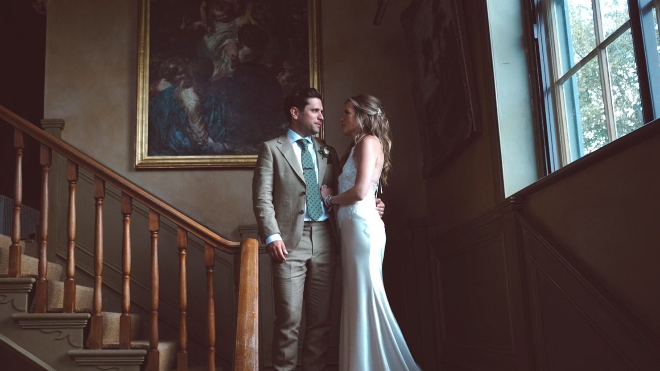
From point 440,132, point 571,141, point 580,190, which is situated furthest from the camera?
point 440,132

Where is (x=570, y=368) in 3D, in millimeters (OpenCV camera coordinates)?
(985, 750, 2500)

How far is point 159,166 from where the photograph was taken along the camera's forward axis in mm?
4860

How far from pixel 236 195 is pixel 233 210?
12cm

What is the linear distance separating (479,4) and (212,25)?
2.39 m

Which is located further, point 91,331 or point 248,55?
point 248,55

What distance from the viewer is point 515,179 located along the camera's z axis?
10.7ft

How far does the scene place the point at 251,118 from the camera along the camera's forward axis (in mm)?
4974

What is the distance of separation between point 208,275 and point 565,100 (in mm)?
2038

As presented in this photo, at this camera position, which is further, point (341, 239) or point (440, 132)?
point (440, 132)

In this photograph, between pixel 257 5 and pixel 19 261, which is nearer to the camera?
pixel 19 261

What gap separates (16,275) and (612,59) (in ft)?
10.2

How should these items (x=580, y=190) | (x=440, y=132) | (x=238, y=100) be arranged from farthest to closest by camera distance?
(x=238, y=100)
(x=440, y=132)
(x=580, y=190)

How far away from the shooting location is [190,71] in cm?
504

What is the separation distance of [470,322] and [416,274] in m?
0.94

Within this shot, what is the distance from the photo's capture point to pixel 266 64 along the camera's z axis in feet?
16.6

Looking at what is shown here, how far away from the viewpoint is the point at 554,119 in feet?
10.7

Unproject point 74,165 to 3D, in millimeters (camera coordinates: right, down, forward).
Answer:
(-1405, -108, 3450)

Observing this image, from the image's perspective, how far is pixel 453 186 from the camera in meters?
4.13

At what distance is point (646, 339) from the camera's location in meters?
1.96

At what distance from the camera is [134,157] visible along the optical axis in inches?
193

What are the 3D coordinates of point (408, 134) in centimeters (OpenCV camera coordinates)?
(63, -41, 498)

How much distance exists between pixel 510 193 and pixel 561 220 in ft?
1.96
